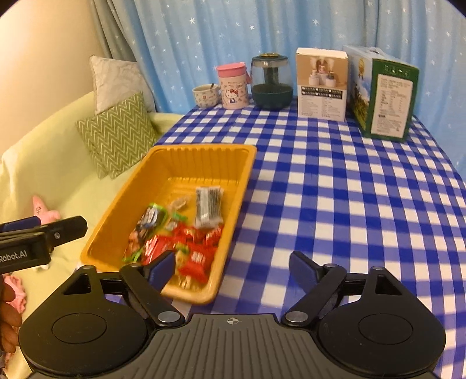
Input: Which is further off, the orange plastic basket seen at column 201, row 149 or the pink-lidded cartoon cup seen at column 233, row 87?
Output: The pink-lidded cartoon cup is deeper.
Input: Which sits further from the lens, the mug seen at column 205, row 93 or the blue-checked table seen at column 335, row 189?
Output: The mug is the farther one.
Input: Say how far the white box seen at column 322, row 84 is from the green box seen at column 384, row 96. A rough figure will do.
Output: It comes to 17 cm.
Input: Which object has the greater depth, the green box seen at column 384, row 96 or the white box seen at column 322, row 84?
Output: The white box is deeper.
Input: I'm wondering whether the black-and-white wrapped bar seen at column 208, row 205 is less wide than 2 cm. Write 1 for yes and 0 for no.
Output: 0
